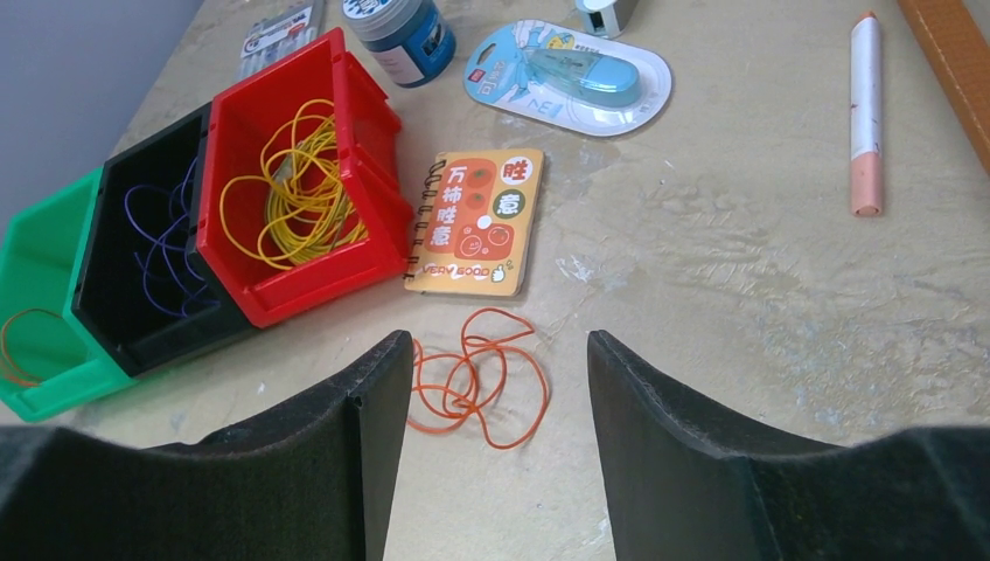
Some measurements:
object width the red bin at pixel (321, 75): 16.4 cm.
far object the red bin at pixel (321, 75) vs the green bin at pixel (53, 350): The green bin.
